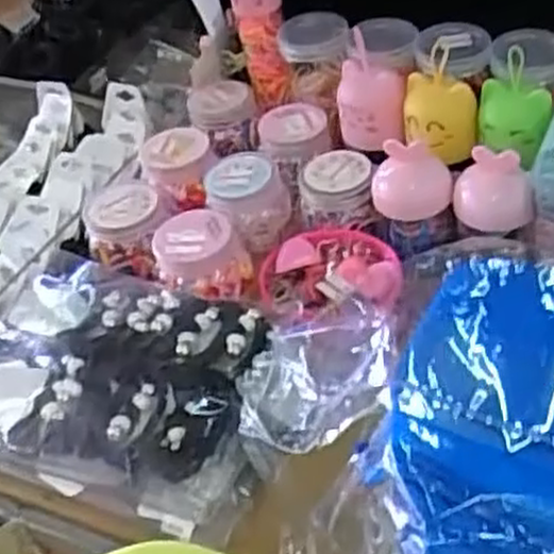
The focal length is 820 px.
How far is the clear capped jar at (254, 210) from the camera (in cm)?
59.9
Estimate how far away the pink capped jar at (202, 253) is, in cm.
54.7
